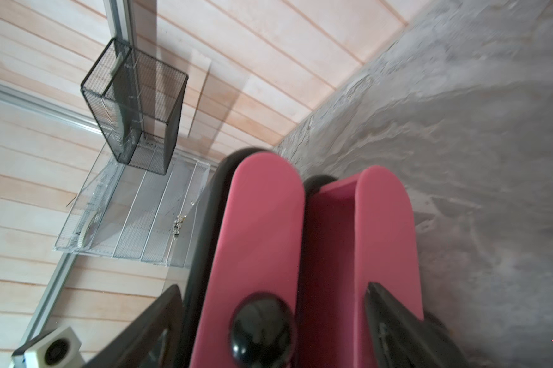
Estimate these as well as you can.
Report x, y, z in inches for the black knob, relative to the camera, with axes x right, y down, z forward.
(-0.2, 2.3, 3.5)
